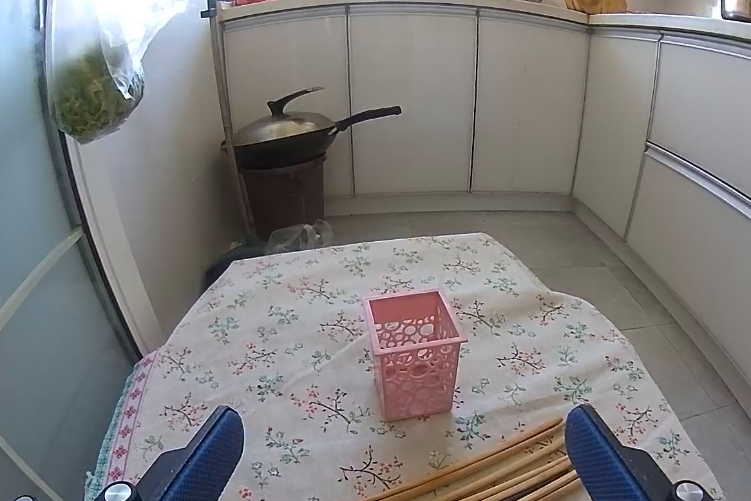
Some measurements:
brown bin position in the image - (286, 198)
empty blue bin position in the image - No empty blue bin in this image.
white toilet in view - No.
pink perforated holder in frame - Yes.
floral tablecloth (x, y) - (278, 343)
